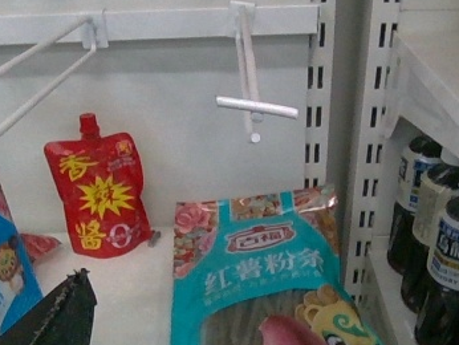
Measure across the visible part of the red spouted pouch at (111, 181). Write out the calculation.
True size ≈ 9.4 cm
Edges: (60, 196), (143, 172)
Size in the image = √((143 − 60)² + (196 − 172)²) = 86 px
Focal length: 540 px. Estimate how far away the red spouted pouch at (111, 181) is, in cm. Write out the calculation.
Depth = focal length × true size / size in the image = 540 × 9.4 / 86 = 59.0 cm
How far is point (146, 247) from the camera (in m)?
0.649
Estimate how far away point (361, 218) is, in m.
0.715
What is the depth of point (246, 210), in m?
0.661
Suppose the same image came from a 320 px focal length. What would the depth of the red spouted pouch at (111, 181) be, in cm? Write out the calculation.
Depth = focal length × true size / size in the image = 320 × 9.4 / 86 = 35.0 cm
